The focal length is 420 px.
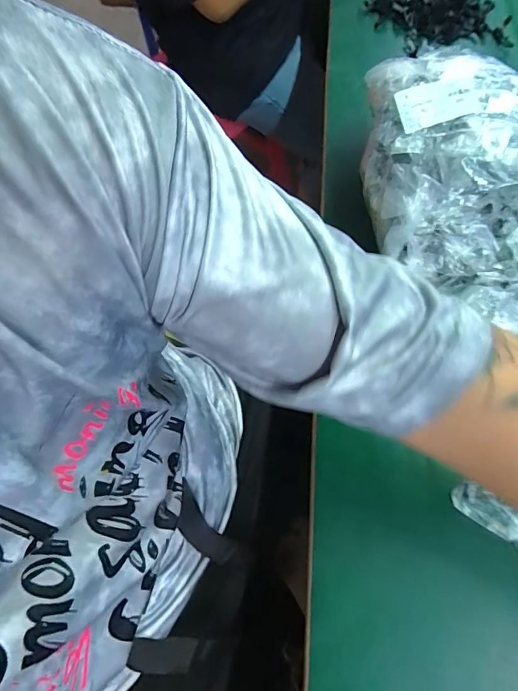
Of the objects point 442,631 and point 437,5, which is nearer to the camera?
point 442,631

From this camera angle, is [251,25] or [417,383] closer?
[417,383]

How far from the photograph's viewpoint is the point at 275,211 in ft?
0.66

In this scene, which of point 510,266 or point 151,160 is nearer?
point 151,160

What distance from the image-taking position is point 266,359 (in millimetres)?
216

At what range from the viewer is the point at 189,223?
0.17 metres

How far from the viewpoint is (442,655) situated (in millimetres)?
339

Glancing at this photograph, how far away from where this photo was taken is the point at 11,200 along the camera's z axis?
0.14 meters

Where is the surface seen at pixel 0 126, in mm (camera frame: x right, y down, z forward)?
(-81, -70, 135)

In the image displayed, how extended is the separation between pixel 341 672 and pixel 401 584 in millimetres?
77

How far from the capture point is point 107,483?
0.897 ft

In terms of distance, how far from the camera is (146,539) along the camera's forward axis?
0.33 m

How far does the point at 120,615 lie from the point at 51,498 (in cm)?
16.0

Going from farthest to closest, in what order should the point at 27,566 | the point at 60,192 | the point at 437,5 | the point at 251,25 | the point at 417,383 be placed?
1. the point at 251,25
2. the point at 437,5
3. the point at 27,566
4. the point at 417,383
5. the point at 60,192

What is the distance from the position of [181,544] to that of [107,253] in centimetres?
30.8

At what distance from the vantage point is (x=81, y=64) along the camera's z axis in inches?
5.81

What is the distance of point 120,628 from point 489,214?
1.448 feet

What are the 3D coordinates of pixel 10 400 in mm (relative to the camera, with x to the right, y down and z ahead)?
(-99, 21, 183)

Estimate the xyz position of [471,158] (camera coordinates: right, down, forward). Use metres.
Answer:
(0.182, -0.161, 0.333)

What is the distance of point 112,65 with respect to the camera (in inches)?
6.14

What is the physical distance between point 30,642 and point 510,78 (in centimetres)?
55.2

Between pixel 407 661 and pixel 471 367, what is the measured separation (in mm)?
261

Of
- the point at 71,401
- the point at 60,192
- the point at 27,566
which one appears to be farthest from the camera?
the point at 27,566
